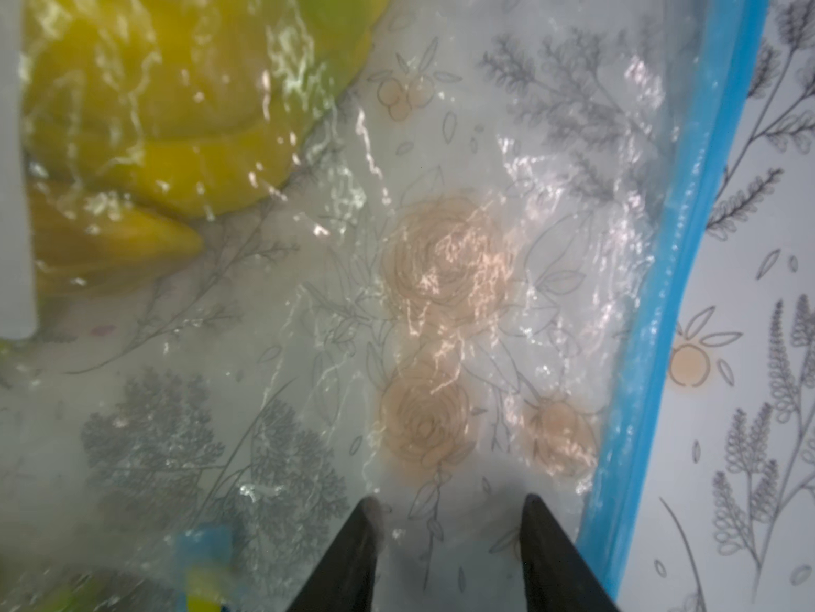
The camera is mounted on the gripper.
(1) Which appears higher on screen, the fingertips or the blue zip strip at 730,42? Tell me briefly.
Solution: In the photo, the blue zip strip at 730,42 appears higher than the fingertips.
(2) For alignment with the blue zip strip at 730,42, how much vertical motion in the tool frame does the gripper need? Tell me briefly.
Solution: Around 0.106 m up, I think.
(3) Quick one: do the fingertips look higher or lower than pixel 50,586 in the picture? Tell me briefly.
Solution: In the picture, the fingertips appear higher than pixel 50,586.
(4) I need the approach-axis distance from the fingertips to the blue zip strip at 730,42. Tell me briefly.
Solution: Still 0.058 m.
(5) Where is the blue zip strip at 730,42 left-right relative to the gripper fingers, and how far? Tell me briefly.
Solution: 0.080 m right, more or less.
